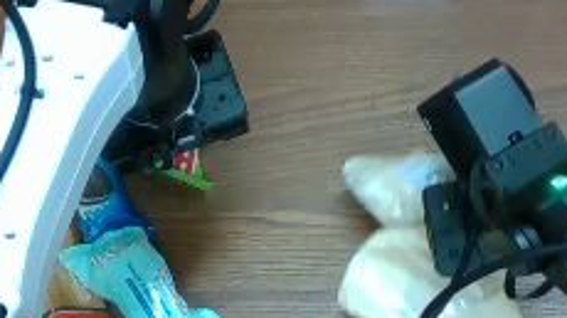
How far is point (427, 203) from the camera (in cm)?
76.5
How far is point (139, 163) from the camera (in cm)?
77.0
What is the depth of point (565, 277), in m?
0.596
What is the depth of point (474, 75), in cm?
64.2
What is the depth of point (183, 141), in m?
0.748
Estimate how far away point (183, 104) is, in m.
0.715
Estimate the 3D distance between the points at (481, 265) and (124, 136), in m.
0.256
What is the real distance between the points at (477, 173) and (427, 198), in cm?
10.2
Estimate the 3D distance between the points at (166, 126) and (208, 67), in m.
0.054
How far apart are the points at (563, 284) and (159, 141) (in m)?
0.287
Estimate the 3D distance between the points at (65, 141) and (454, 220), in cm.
32.7
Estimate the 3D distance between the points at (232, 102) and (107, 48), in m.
0.205
